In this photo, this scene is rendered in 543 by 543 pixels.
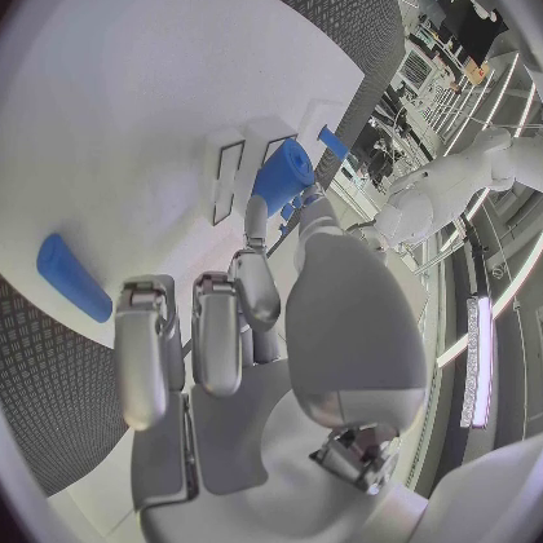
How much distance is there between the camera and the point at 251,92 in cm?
8.0

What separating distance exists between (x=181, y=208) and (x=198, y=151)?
32 mm

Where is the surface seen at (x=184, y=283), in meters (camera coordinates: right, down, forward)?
(-0.090, 0.011, 0.168)

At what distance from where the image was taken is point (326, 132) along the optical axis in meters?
0.18

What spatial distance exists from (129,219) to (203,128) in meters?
0.05

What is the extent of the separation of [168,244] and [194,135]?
0.212 feet

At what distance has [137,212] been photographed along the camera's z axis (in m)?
0.07

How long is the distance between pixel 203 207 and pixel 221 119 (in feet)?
0.18

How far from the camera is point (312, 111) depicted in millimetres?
146

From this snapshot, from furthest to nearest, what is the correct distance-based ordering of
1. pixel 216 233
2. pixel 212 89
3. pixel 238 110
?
pixel 216 233
pixel 238 110
pixel 212 89

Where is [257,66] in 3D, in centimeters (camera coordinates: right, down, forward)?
(-0.9, -8.9, 6.9)

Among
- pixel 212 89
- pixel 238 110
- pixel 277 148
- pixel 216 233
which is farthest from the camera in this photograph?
pixel 216 233

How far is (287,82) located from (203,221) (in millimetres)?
106

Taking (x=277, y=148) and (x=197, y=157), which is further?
(x=277, y=148)

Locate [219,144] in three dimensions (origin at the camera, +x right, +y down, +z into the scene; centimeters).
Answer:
(-2.8, -5.2, 7.9)

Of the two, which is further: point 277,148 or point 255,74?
point 277,148

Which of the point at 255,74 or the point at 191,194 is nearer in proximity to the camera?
the point at 255,74

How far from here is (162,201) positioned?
0.274ft

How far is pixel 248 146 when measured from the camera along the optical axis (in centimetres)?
9.6

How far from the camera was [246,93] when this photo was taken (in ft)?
0.26

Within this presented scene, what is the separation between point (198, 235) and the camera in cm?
13.8

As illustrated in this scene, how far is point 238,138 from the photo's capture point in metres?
0.09

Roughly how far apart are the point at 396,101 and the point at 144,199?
2.654 ft
